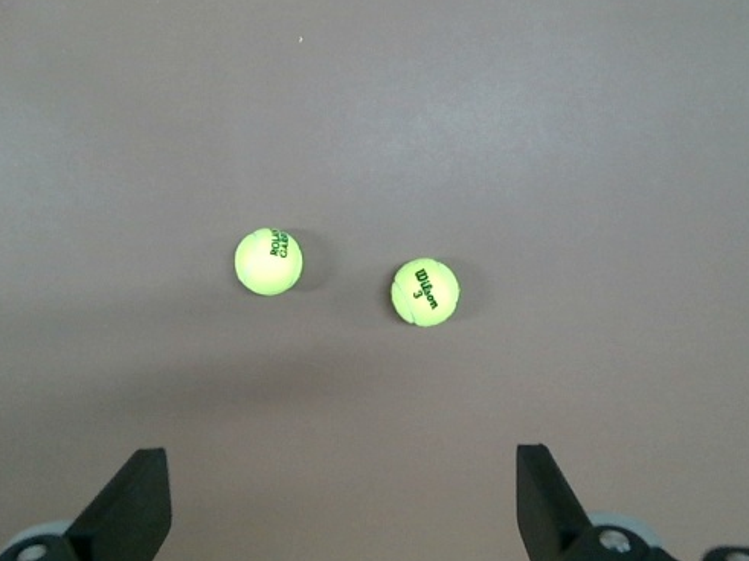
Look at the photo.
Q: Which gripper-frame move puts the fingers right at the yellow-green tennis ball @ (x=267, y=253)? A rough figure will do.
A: 95 mm to the left, 1 mm up and 409 mm forward in the gripper frame.
